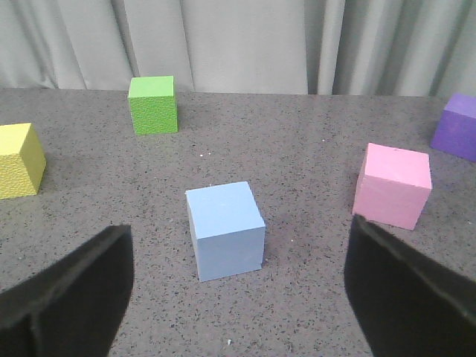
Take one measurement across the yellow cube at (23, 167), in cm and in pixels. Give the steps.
True size ≈ 8.3 cm
Endpoints: (23, 123), (23, 195)
Size in the image = 195 - 123 = 72 px
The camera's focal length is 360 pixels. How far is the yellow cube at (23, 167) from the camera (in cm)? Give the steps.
Distance from the camera = focal length × true size / size in the image = 360 × 8.3 / 72 = 41.5 cm
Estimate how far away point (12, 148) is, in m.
0.390
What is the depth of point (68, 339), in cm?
7.2
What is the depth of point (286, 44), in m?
0.581
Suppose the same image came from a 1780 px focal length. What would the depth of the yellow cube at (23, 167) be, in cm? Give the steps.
Distance from the camera = focal length × true size / size in the image = 1780 × 8.3 / 72 = 205.2 cm
